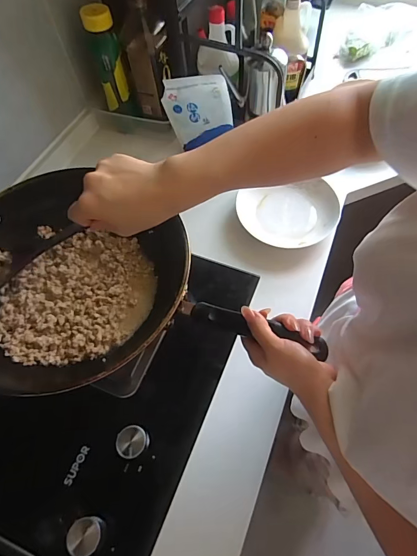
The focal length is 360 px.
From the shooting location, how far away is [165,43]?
0.70 metres

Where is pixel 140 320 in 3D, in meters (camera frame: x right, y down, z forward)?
(-0.093, 0.055, 0.534)

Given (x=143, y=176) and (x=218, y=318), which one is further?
(x=218, y=318)

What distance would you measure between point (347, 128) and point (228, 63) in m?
0.50

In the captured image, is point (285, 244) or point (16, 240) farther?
point (285, 244)

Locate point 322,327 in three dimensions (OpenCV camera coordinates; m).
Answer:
(0.157, 0.062, 0.488)

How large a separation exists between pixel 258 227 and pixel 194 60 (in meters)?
0.37

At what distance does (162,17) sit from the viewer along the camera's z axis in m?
0.66

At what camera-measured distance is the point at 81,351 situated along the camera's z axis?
514mm

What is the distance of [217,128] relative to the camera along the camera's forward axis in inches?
28.71

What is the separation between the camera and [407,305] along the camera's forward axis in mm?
282

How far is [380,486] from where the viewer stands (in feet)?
0.95

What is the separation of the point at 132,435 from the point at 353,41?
41.46 inches

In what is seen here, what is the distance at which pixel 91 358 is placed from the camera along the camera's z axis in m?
0.51

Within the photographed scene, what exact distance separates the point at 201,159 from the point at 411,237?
0.20 meters

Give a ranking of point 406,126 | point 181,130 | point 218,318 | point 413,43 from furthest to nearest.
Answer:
point 413,43 → point 181,130 → point 218,318 → point 406,126

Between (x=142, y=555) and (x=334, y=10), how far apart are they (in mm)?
1483

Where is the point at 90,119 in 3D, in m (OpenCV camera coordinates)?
(-0.254, -0.356, 0.792)

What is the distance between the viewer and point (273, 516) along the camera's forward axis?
1.19 meters

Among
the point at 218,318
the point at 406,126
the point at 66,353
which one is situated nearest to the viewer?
the point at 406,126

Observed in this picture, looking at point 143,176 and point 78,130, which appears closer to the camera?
point 143,176

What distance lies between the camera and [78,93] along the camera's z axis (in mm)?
769
